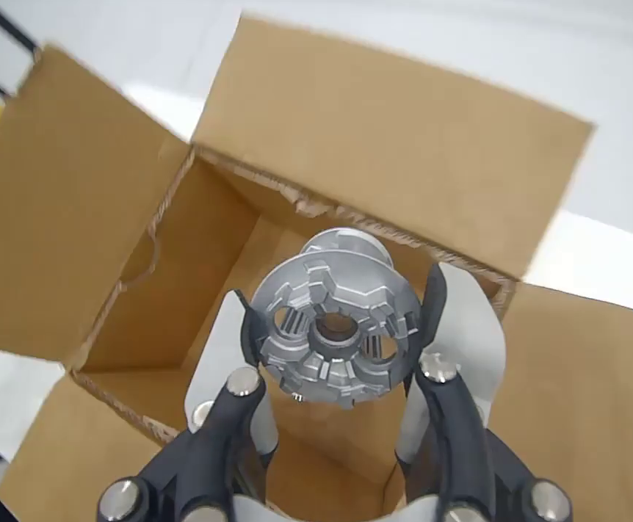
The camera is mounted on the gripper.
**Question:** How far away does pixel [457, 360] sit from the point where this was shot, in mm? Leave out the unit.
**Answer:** 89

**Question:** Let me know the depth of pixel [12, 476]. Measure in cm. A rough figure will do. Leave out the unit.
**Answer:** 30

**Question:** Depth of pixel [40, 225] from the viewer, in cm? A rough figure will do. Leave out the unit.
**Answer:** 28

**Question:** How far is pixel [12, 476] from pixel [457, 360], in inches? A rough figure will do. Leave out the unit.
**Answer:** 16

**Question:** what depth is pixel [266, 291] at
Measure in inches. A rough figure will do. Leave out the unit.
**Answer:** 5

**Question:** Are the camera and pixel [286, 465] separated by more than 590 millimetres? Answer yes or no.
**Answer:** no

